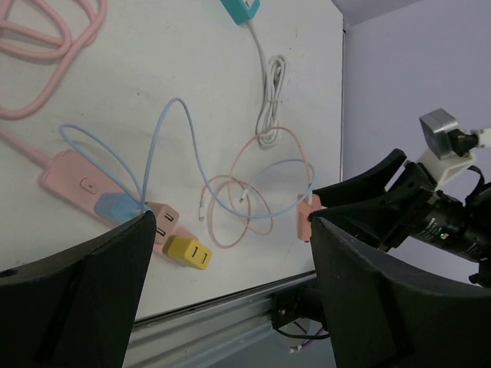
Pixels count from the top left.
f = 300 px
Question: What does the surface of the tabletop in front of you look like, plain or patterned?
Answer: Plain and smooth

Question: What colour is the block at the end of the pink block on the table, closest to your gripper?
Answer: The block at that end is yellow.

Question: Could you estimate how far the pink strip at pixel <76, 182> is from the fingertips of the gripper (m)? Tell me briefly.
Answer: Roughly 0.218 m.

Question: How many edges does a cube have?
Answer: Twelve edges

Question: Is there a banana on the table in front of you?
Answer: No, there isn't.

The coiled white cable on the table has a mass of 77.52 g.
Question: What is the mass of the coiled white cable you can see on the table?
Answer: The coiled white cable has a mass of 77.52 g.

